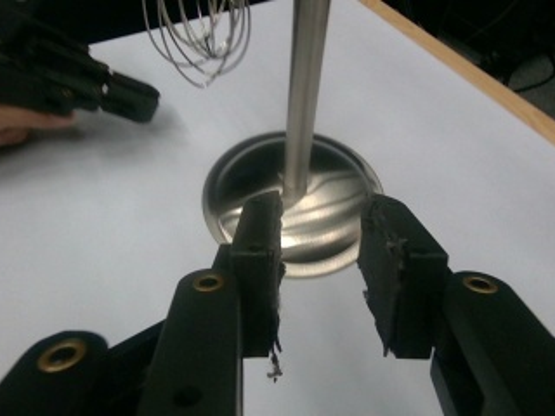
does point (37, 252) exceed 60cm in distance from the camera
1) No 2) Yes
1)

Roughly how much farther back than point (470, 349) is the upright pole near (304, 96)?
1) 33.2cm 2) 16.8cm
2)

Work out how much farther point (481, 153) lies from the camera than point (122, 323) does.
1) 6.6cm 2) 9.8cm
2)

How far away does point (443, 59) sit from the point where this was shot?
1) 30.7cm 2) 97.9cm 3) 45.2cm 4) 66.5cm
3)

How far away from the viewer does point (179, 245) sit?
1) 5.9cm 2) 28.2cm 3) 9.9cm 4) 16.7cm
2)

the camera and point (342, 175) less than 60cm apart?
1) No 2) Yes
2)

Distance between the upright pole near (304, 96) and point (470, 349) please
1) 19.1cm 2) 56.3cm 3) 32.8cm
1)

